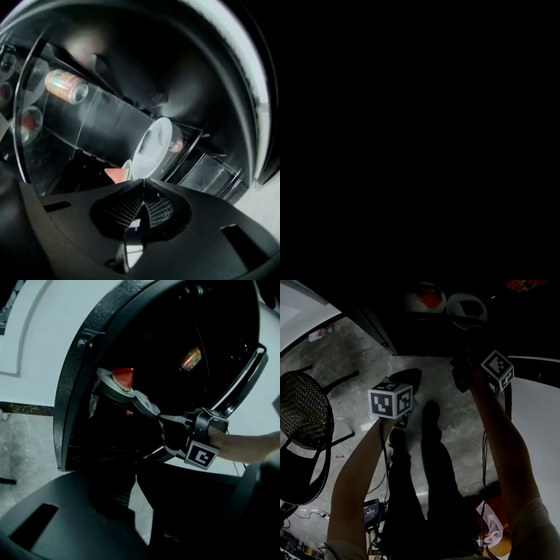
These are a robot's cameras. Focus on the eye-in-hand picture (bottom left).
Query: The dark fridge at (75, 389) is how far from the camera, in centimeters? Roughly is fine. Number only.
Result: 7
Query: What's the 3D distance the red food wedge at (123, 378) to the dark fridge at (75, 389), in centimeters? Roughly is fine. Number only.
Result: 18
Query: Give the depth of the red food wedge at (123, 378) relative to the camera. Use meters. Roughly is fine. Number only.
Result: 0.22
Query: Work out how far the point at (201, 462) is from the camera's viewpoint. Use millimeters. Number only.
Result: 127
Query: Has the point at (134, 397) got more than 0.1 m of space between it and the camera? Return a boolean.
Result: true
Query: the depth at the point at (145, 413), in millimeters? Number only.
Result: 265
